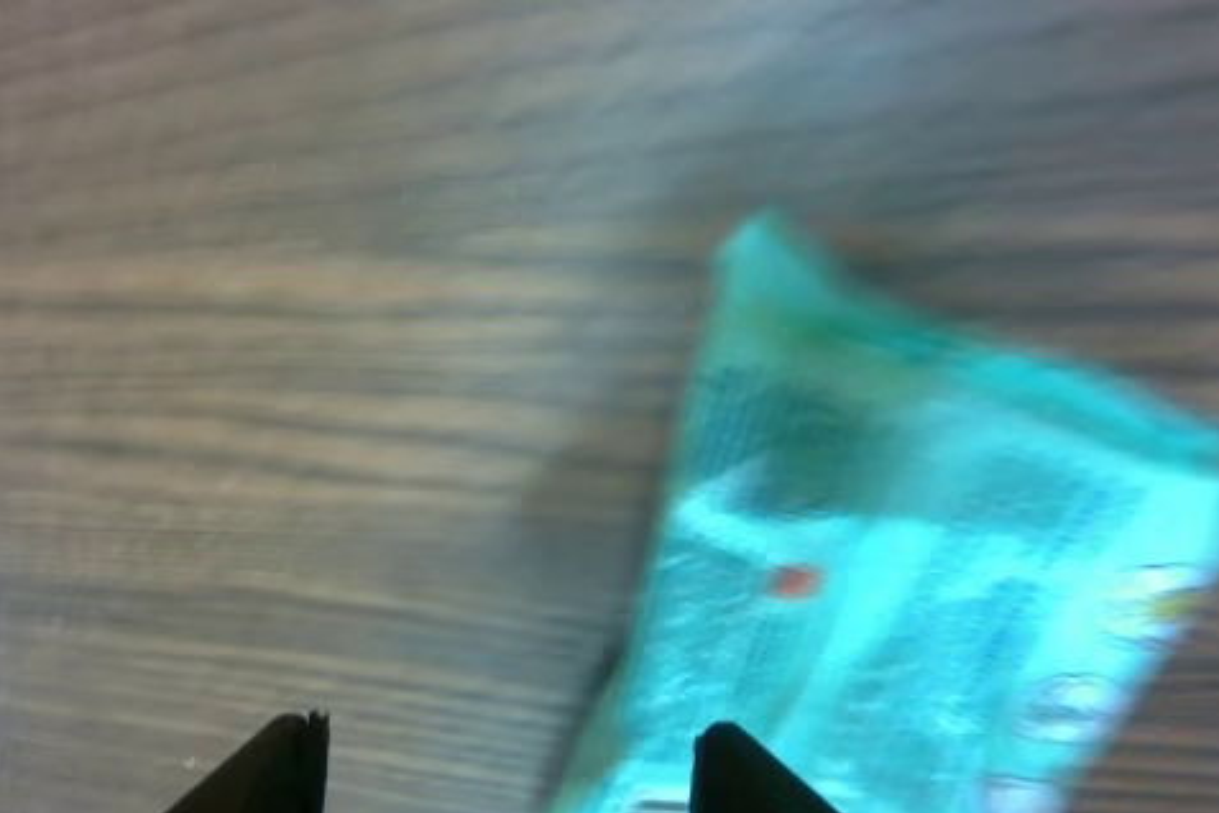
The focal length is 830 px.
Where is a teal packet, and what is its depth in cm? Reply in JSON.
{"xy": [957, 520], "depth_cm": 13.1}
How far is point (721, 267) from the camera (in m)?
0.138
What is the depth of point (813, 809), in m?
0.070
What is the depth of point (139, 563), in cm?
18.3
